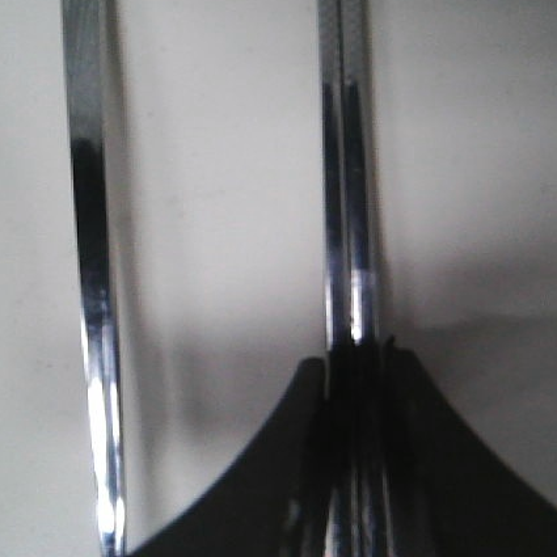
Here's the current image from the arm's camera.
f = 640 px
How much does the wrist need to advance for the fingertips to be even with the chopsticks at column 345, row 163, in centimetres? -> About 2.4 cm along the axis.
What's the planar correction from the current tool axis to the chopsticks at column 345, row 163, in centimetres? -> You'd move 0.4 cm left and 3.8 cm up.
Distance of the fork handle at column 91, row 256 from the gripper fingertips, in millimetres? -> 64 mm in a straight line.
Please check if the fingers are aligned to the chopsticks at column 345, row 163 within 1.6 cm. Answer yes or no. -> No.
